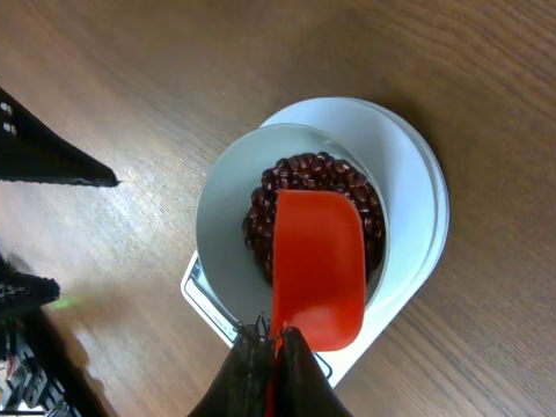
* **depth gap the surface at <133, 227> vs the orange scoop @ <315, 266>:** 27.4 centimeters
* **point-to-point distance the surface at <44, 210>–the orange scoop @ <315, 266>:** 47.3 centimeters
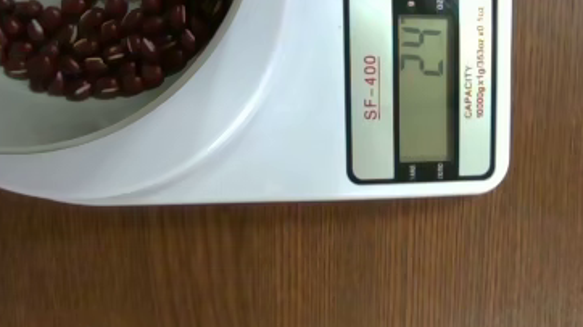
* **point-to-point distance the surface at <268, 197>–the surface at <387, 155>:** 4.5 centimeters
